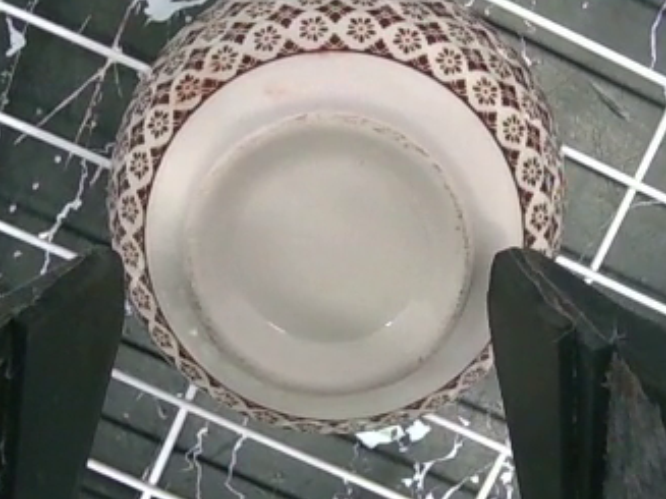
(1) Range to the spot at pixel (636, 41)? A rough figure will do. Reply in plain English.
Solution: Approximately 9 in.
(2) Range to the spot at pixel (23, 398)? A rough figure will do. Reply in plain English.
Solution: Approximately 4 in.
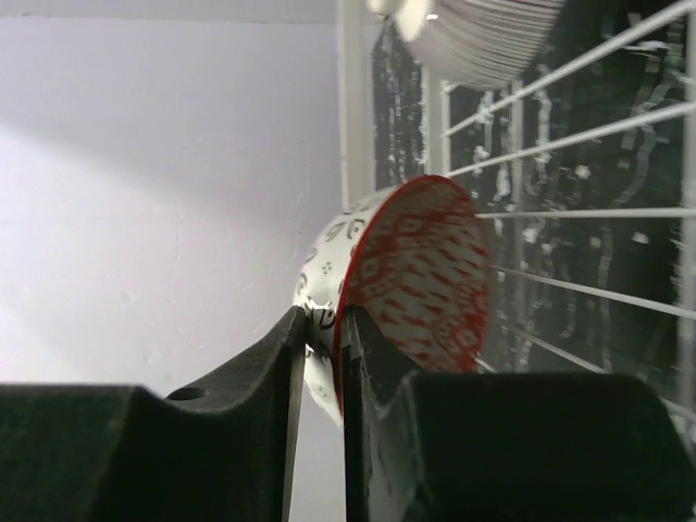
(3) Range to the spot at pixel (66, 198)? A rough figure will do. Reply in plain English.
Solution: Approximately 26 in.
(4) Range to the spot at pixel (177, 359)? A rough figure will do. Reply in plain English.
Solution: Approximately 29 in.
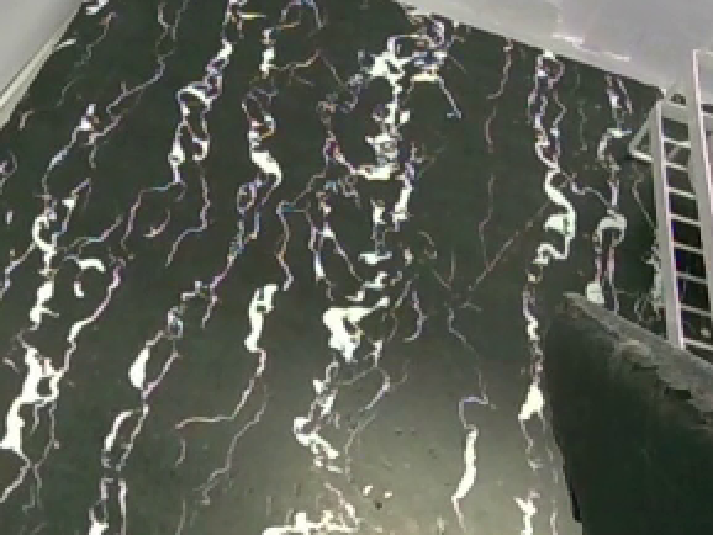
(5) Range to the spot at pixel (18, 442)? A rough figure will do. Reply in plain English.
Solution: Approximately 20 in.
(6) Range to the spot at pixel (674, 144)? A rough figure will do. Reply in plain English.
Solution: Approximately 29 in.
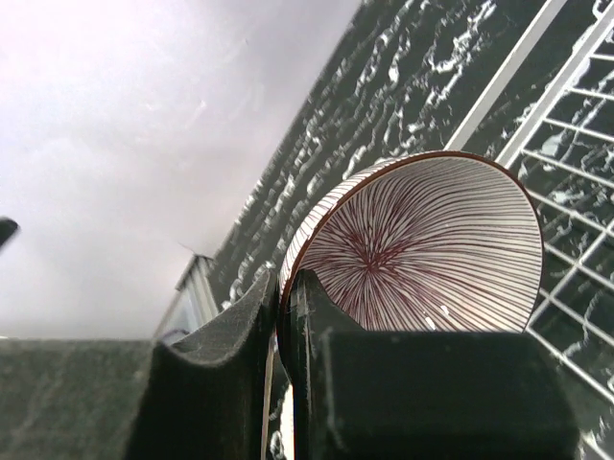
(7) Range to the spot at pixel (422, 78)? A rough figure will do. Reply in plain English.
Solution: Approximately 18 in.
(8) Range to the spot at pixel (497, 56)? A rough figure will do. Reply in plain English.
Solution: Approximately 15 in.
